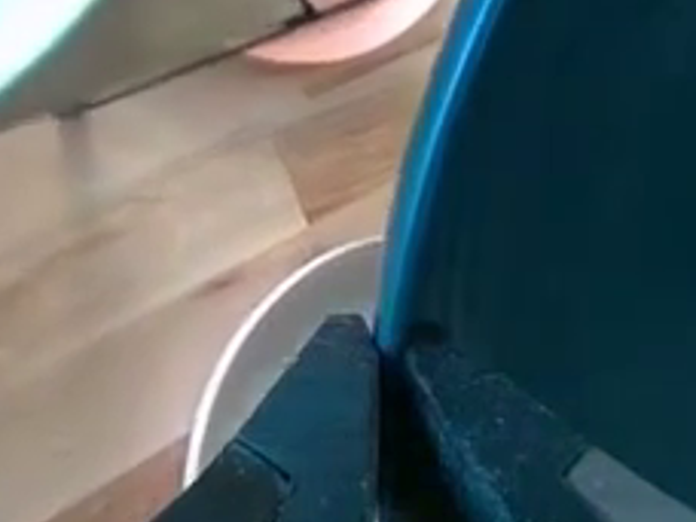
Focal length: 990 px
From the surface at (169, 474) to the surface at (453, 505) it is 0.279 m.
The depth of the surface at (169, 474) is 0.343 m.
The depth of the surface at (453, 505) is 0.079 m.
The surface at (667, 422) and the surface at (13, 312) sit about 0.227 m from each other.
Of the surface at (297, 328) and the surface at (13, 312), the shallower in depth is the surface at (13, 312).
